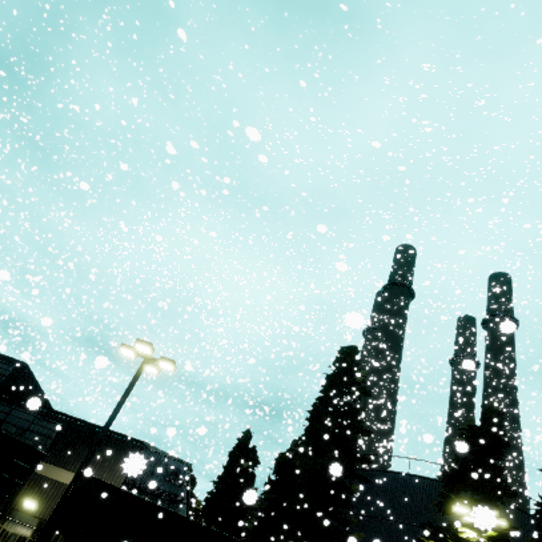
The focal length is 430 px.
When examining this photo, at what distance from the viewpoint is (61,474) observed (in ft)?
62.7

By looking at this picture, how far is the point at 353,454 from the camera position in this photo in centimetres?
2540

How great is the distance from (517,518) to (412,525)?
692cm

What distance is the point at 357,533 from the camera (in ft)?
80.4

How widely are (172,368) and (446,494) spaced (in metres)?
15.1

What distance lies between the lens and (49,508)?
18220mm

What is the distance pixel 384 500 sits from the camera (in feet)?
88.6

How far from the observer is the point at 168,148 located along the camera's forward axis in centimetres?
718

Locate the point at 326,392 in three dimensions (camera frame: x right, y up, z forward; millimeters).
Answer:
(3791, -8081, 27445)

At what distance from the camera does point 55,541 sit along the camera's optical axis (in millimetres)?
17561

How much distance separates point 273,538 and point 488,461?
11.9 m

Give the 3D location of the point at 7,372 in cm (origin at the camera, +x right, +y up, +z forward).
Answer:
(-1526, -603, 2544)

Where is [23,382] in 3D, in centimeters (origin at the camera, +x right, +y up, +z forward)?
(-1466, -680, 2593)

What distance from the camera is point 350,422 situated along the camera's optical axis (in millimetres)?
26610

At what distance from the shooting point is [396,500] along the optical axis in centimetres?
2665
